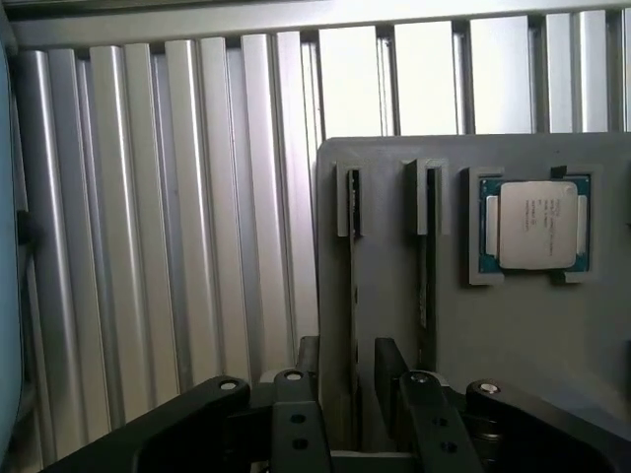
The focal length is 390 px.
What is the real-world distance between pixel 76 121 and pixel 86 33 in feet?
0.15

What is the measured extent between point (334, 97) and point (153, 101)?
0.317 feet

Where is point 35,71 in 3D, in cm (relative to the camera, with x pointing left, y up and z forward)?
(14.8, 9.0, 20.4)

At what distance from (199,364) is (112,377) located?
0.05 metres

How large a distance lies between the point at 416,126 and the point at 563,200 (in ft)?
0.26

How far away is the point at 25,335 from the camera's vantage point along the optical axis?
21.2 centimetres

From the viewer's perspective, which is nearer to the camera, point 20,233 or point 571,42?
point 20,233

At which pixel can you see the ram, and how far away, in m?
[354,211], 0.183 m

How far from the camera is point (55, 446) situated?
214mm

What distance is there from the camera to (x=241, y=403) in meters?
0.10

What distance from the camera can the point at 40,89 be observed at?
0.671ft

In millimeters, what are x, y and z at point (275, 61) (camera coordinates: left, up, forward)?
(21, 95, 204)

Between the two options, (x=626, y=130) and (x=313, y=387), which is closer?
(x=313, y=387)

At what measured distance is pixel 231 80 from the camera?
20.7cm

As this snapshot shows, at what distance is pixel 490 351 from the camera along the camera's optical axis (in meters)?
0.20

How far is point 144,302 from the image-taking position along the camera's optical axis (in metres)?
0.21

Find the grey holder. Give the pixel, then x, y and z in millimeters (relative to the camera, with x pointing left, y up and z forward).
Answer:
(552,336), at (-125, -50, 201)

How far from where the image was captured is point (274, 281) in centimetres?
20.9

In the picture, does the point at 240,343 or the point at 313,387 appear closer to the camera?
the point at 313,387
